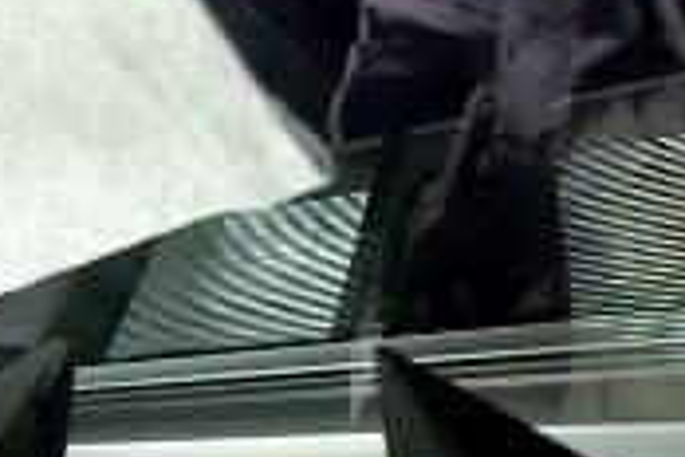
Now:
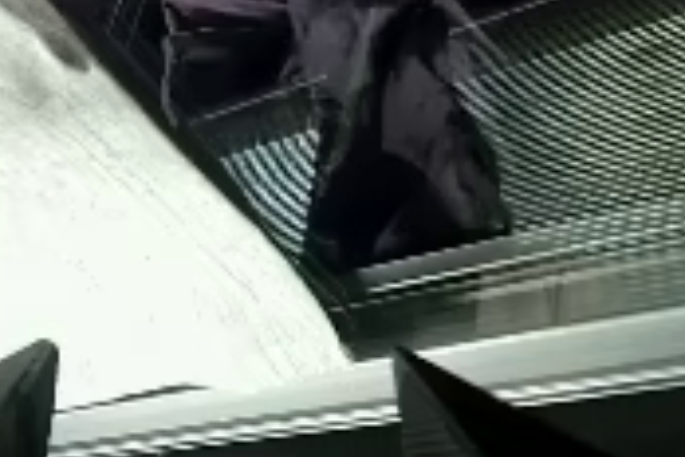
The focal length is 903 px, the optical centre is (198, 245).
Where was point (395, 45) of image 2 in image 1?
[607, 83]
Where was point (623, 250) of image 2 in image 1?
out of view
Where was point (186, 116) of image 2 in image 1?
[351, 135]
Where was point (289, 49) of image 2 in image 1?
[488, 74]
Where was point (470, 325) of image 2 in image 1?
[601, 406]
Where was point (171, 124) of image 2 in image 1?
[331, 142]
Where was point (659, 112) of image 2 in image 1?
out of view
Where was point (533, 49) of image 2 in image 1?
out of view
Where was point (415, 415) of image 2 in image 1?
on the gripper
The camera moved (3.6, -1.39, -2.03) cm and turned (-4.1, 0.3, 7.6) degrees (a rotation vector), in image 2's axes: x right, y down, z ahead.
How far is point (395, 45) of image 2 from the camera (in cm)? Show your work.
In image 1: (607, 83)
Lens distortion: small
Corrected for the turn = (607, 83) rotated by (4.1, -0.3, -7.6) degrees = (579, -38)
Disparity in x = 579 - 395 = 184 px
Pixels from centre = 579 - 198 = 381 px
Depth = (focal length * move right - pixels from centre * move ahead) / disparity = (903 * 3.6 - 381 * (-2.03)) / 184 = (3250.8 - (-773.43)) / 184 = 4024.23 / 184 = 21.9 cm
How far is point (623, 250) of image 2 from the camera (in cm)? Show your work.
In image 1: out of view, so can't triangulate
Depth by eye ≈ 26.6 cm
